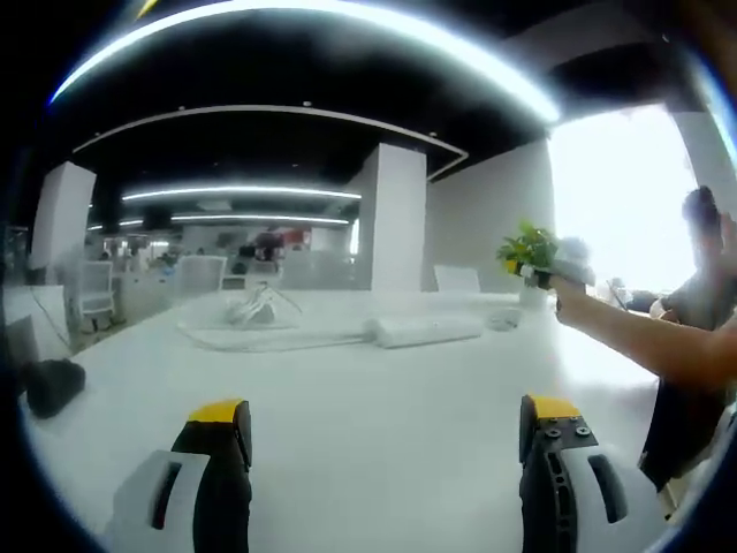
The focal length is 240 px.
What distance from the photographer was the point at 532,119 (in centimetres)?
157.7

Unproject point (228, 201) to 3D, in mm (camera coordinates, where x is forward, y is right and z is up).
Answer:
(3468, -2571, 1502)

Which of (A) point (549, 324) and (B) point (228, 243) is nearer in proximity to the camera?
(A) point (549, 324)

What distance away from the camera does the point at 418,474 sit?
0.372ft

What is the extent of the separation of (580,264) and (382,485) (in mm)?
415

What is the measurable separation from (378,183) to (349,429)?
2.889m

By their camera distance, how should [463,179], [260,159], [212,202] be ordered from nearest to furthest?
[463,179] < [260,159] < [212,202]

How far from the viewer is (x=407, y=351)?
1.104 ft

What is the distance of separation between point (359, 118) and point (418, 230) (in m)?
1.541

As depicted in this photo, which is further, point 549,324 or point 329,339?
point 549,324

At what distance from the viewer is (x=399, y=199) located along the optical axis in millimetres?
2830

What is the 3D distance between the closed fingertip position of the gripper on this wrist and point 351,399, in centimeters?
9.7

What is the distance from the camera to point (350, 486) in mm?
102

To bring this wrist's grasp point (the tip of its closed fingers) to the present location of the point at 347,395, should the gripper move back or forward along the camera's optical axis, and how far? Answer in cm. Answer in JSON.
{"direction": "forward", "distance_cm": 8.6}

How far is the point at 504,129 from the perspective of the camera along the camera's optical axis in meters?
1.933

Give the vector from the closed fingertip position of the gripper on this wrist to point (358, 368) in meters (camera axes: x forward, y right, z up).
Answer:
(0.151, -0.019, -0.043)

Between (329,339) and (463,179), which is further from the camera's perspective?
(463,179)

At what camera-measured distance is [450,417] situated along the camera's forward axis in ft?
0.576

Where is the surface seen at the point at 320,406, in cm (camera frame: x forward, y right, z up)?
(18.8, -4.8, -10.1)

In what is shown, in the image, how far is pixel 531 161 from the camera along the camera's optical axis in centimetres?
178.0

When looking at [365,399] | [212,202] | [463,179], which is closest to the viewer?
[365,399]

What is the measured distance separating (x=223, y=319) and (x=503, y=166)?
2.714 metres

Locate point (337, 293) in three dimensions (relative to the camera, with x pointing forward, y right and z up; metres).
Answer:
(0.994, -0.160, -0.022)

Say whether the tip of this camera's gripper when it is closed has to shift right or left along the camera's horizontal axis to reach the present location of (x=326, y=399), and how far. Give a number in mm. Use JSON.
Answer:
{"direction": "left", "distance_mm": 43}

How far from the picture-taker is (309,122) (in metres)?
2.304

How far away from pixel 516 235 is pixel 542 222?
0.323 metres

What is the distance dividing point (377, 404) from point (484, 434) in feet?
0.312
